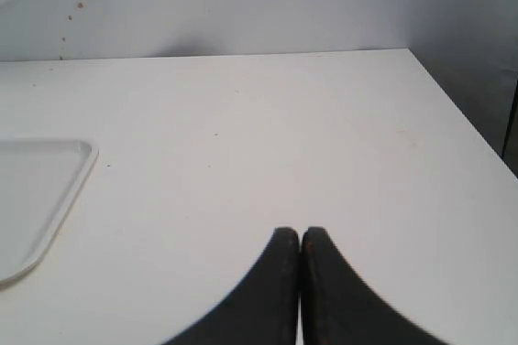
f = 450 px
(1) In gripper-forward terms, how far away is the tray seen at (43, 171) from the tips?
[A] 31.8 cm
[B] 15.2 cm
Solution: [A]
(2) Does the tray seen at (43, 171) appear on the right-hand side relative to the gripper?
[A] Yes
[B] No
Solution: [B]
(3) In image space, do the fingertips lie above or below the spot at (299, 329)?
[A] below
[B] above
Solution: [B]
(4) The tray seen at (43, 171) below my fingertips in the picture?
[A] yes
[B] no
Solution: [B]
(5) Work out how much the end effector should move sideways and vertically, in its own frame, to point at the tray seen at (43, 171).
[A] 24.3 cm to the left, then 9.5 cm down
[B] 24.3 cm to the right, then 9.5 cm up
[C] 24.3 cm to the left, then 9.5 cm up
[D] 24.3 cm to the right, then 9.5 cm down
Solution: [A]
